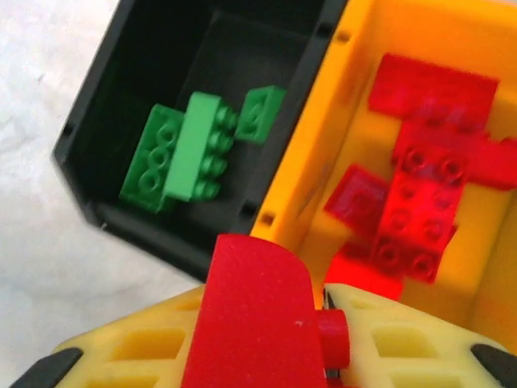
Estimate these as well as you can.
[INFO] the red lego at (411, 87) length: 2.4 inches
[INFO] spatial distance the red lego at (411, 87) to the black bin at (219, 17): 5.7 inches
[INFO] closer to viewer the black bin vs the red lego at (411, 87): the red lego
